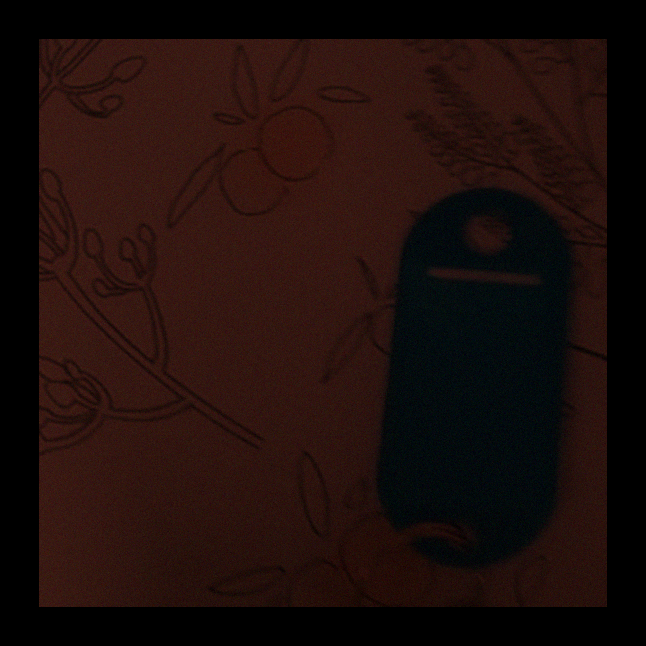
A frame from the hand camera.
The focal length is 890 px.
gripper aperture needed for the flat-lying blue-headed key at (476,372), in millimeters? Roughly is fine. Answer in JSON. {"result_mm": 23}
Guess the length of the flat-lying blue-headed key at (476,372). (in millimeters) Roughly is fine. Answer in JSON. {"result_mm": 50}
